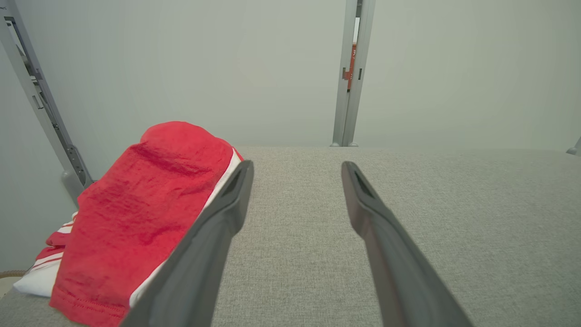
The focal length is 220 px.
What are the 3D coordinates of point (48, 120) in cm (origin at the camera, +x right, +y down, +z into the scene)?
(-64.9, -9.8, 56.3)

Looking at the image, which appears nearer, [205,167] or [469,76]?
[205,167]

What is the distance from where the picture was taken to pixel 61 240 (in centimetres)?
25.5

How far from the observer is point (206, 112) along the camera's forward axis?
74.3 centimetres

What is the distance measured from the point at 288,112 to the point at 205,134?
0.465 meters

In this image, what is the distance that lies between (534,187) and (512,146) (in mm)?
654

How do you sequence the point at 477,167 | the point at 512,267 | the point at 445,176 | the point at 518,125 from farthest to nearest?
the point at 518,125 > the point at 477,167 > the point at 445,176 > the point at 512,267

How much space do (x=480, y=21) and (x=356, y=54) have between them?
375mm

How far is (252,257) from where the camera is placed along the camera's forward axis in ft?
0.791

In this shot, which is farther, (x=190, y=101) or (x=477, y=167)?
(x=190, y=101)

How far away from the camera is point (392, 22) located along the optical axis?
63.0 centimetres

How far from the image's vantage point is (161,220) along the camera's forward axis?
0.775 ft

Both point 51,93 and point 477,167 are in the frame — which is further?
point 51,93

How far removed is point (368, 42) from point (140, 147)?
664 millimetres

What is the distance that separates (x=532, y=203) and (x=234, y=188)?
0.457 m

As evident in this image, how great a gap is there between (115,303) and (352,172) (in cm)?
23.4

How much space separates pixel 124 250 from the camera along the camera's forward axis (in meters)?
0.219

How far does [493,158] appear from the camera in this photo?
45.3 centimetres

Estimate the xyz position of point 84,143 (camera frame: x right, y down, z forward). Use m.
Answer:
(-0.750, -0.048, 0.782)

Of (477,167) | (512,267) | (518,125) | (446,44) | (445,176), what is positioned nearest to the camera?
(512,267)

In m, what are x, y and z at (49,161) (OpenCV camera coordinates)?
(-0.639, 0.012, 0.558)

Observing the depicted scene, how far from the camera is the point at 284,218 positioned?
0.289 meters

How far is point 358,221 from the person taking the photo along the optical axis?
8.3 centimetres
